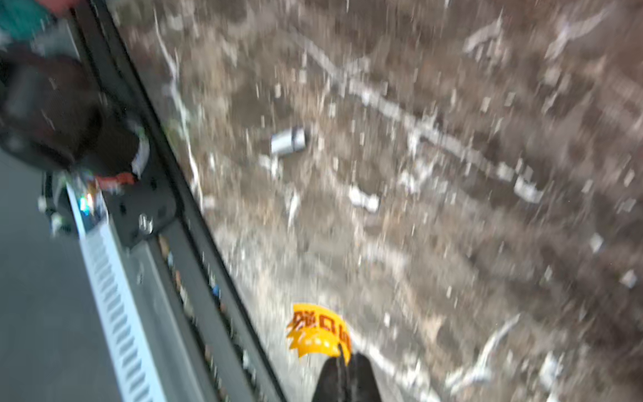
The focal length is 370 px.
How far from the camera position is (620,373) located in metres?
0.25

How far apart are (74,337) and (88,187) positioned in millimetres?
145

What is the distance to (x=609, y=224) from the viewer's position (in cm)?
26.8

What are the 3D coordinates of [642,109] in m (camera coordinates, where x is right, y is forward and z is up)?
(0.256, 0.277, 0.068)

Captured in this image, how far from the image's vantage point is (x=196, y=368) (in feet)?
1.13

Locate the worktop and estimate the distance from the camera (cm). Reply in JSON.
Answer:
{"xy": [563, 162], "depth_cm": 28.7}

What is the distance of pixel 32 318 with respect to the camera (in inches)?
16.37

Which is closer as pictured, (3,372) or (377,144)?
(377,144)

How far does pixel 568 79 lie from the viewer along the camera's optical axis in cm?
30.1

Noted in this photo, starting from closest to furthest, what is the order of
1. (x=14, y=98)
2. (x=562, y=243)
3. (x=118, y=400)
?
(x=562, y=243)
(x=14, y=98)
(x=118, y=400)

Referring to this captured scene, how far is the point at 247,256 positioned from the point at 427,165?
0.596 feet

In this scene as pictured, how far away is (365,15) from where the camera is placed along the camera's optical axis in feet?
1.26

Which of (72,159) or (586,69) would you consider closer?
(586,69)

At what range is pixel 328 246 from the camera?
33.5 centimetres

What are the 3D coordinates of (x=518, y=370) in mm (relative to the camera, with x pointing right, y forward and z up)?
(139, 267, -109)

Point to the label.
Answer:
(318,333)

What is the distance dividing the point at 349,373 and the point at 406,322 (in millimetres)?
227

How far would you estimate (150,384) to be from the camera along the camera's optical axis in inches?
13.90
